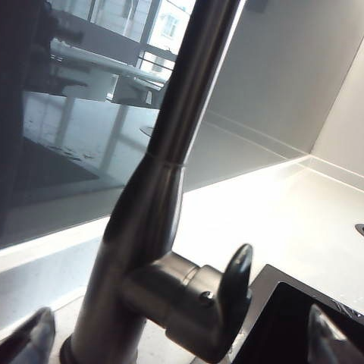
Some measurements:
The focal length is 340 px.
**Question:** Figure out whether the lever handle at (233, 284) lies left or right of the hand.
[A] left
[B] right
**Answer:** B

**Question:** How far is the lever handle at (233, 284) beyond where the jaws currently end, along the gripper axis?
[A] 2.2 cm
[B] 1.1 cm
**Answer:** A

